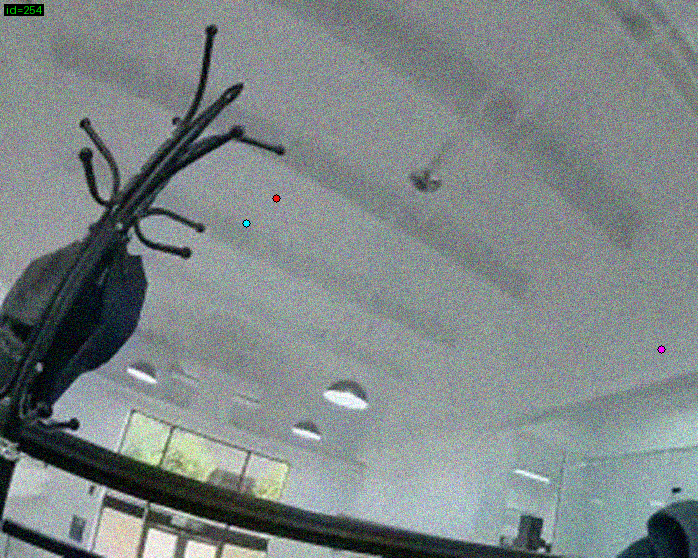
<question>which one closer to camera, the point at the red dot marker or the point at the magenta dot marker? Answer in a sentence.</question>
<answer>Of the point at the red dot marker and the point at the magenta dot marker, the camera is closer to the point at the magenta dot marker.</answer>
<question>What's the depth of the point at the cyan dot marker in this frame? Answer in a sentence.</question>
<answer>Along the camera's viewing axis, the point at the cyan dot marker is 5.86 m out.</answer>
